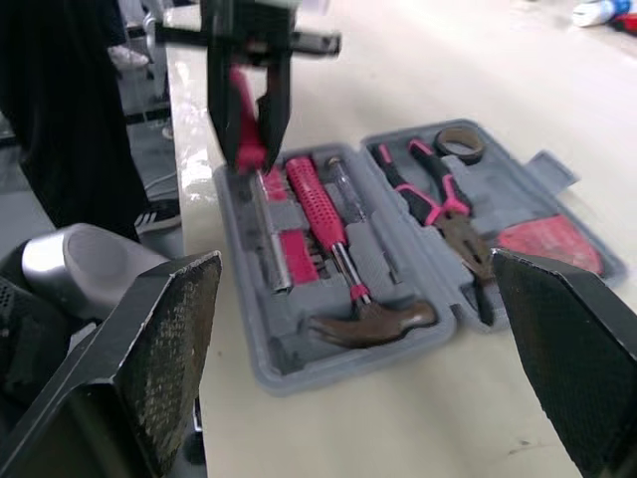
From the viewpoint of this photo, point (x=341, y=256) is 267mm away.
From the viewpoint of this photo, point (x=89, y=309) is 357mm away.
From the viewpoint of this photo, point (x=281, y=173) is 332mm away.
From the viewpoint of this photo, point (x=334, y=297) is 246mm away.
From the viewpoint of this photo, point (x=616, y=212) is 304mm away.
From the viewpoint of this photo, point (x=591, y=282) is 71mm away.
